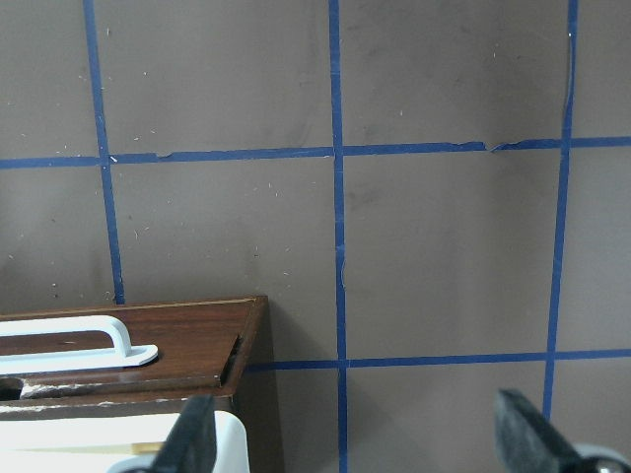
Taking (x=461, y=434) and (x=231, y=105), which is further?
(x=461, y=434)

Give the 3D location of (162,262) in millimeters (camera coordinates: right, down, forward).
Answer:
(-169, 27, 500)

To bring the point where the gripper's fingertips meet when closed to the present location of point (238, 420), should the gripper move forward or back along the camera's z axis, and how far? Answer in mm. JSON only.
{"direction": "forward", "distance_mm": 142}

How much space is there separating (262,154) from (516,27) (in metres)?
0.285

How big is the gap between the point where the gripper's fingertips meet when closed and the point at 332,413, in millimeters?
401

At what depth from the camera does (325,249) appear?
498 mm

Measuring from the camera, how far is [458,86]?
18.35 inches

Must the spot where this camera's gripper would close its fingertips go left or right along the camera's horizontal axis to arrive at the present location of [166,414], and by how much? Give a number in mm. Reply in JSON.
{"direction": "left", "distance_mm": 111}

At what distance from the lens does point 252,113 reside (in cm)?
47.1

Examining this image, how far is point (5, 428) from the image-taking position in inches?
11.49

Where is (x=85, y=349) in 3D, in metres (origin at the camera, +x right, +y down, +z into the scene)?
(-0.211, 0.101, 0.416)

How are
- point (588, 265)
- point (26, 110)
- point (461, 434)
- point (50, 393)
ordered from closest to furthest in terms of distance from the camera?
point (50, 393), point (26, 110), point (588, 265), point (461, 434)

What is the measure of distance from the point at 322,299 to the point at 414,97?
0.772 feet

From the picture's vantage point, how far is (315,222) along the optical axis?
0.492 meters

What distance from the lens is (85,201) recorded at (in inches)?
19.20

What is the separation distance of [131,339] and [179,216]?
142mm

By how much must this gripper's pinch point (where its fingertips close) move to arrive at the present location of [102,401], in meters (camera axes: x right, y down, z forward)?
(-0.155, 0.051, 0.143)

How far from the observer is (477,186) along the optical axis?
48.6 cm

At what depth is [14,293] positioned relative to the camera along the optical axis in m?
0.506

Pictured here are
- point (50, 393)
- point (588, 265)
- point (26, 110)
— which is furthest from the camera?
point (588, 265)

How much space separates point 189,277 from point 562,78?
0.443 meters

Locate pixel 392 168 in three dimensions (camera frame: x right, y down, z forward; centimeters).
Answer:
(8.0, -7.3, 48.2)

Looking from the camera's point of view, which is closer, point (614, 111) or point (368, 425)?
point (614, 111)

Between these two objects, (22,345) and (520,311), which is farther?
(520,311)

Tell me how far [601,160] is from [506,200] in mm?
107

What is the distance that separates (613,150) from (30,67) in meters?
0.609

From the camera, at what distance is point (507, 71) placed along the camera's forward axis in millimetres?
464
